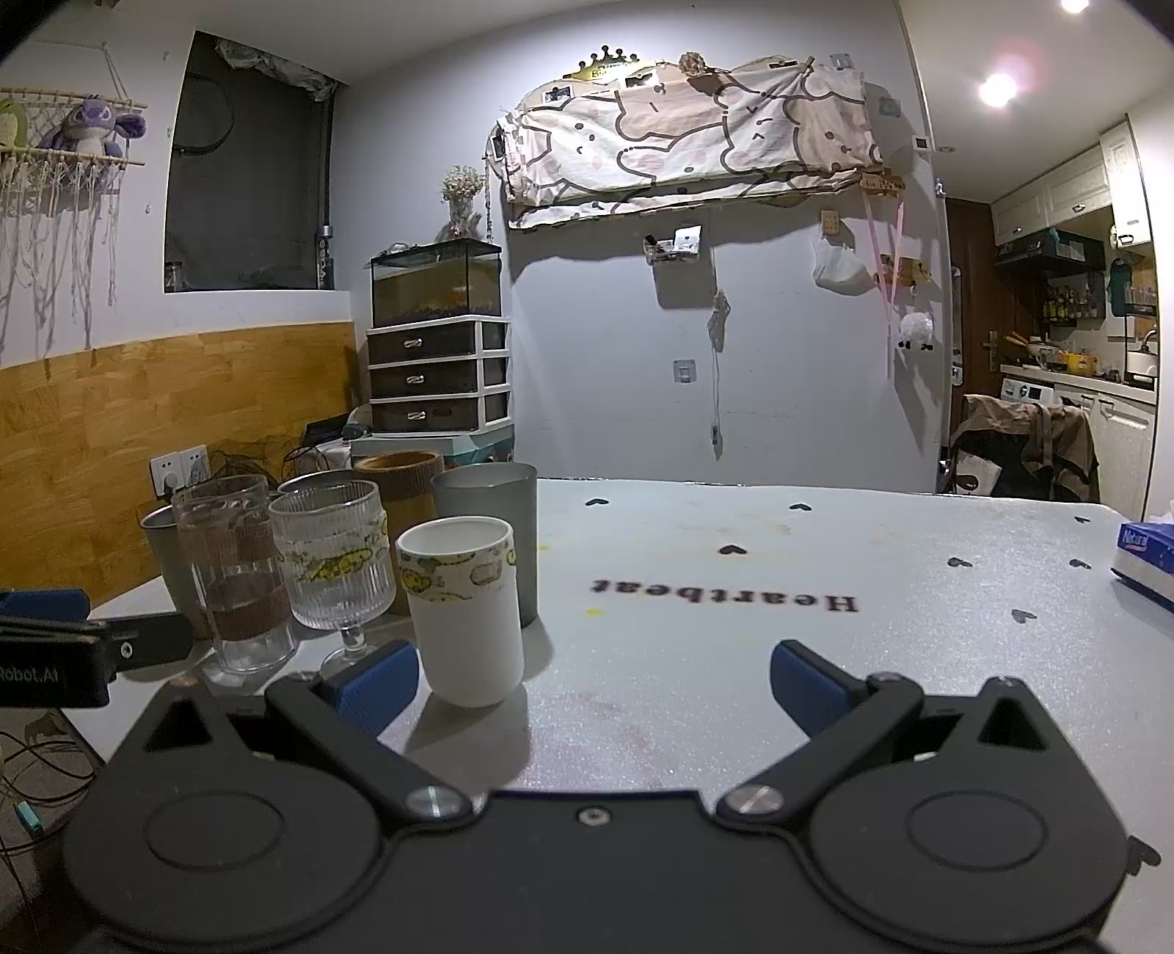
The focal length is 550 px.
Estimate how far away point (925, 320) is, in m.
1.042
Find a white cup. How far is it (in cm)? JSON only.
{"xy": [458, 571], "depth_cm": 26.3}
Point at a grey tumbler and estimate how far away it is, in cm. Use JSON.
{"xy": [503, 492], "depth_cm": 35.1}
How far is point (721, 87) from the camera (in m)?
1.023
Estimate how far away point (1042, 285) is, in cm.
235.1
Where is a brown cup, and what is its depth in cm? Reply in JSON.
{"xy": [405, 475], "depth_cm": 38.3}
